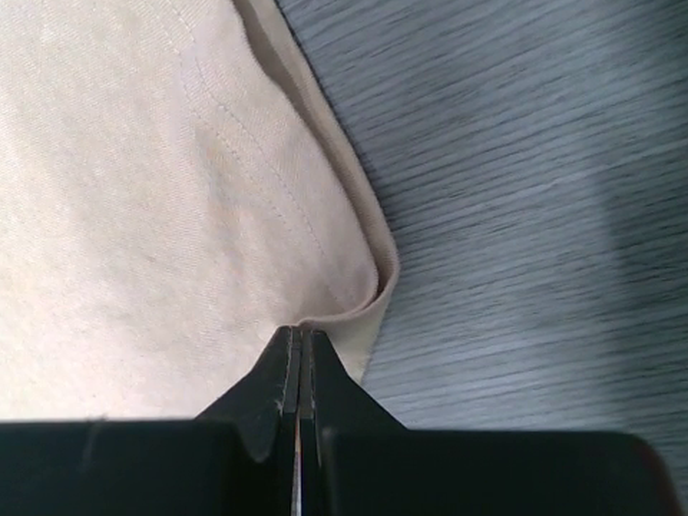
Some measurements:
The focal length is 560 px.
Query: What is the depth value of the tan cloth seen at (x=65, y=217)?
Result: 7 inches
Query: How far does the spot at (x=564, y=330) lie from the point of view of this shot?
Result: 6 inches
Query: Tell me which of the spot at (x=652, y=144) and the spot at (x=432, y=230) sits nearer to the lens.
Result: The spot at (x=652, y=144)
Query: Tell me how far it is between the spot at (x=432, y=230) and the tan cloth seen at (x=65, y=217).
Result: 4 inches
